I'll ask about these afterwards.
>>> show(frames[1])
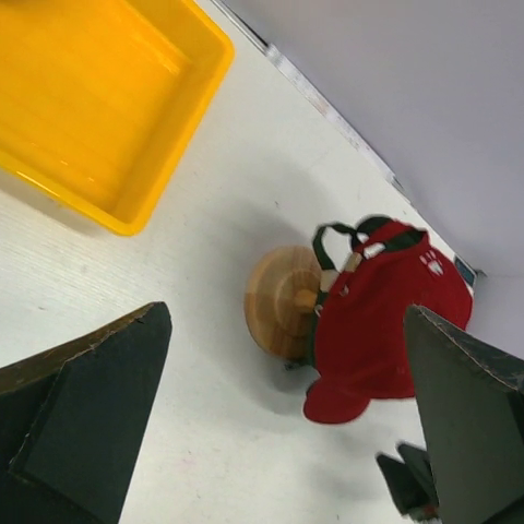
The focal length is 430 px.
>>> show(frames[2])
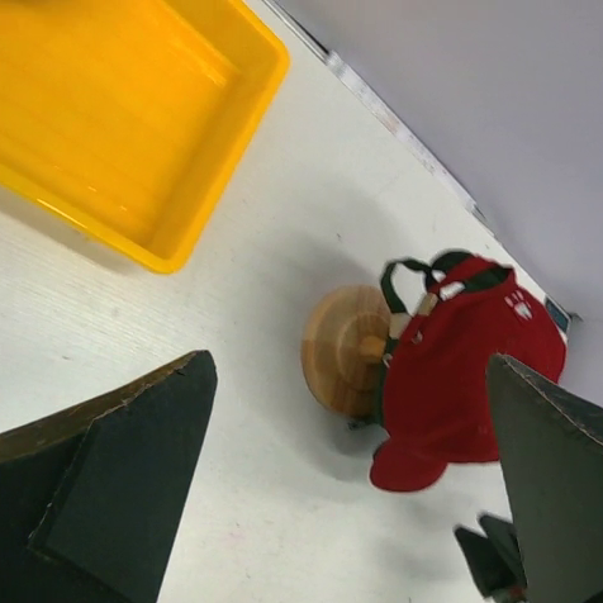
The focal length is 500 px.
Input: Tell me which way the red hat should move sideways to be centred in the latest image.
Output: left
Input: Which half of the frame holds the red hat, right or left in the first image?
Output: right
